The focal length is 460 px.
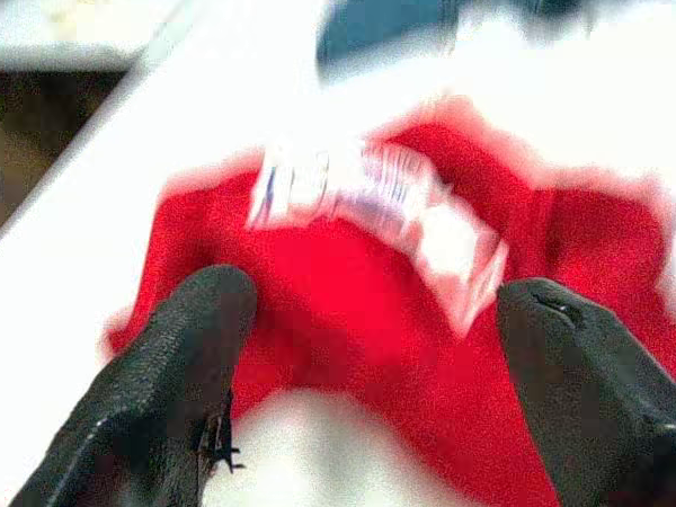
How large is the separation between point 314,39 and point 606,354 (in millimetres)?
479

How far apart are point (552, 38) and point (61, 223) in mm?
436

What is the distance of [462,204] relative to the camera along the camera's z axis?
0.841 ft

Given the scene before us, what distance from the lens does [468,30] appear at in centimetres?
37.4

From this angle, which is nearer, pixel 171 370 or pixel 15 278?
pixel 171 370

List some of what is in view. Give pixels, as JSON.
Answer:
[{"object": "red shirt", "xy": [419, 371]}]

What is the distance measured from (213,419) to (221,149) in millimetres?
369

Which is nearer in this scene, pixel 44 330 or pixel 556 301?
pixel 556 301

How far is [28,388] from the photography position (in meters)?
0.32

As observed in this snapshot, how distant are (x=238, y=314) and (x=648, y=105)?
0.32 metres

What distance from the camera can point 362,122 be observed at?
376 mm

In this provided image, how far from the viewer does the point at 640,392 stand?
2.40 inches

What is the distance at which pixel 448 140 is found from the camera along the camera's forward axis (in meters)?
0.28

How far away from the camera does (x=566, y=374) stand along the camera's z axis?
7.3 centimetres

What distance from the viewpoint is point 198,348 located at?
0.229ft

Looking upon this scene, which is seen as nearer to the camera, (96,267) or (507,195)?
(507,195)

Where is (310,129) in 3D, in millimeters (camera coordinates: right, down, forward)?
(-23, -106, 392)

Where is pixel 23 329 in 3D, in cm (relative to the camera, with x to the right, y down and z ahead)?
(-24.5, 5.9, 35.4)
